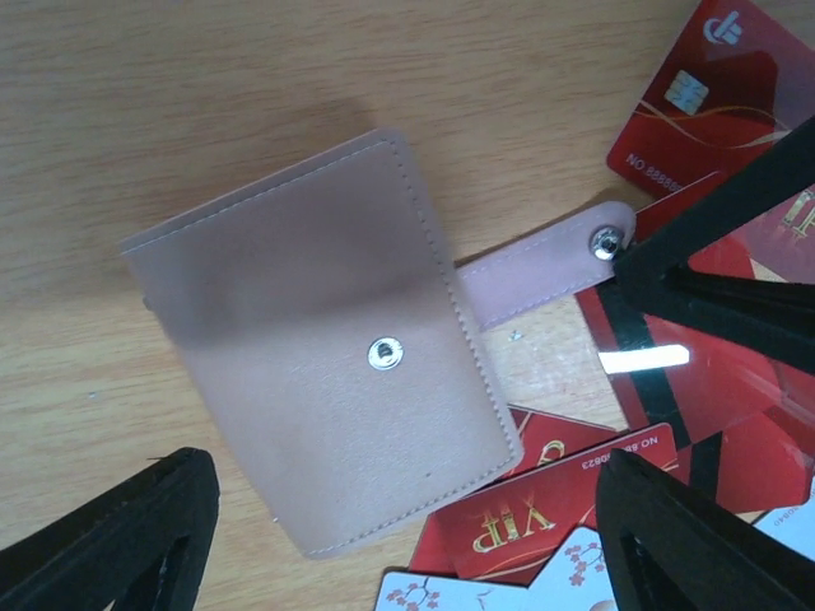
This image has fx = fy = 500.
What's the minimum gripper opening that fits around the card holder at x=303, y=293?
The card holder at x=303, y=293: about 75 millimetres.
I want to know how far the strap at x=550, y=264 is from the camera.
The strap at x=550, y=264 sits about 146 millimetres away.
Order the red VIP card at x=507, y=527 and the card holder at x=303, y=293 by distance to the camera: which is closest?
The card holder is closest.
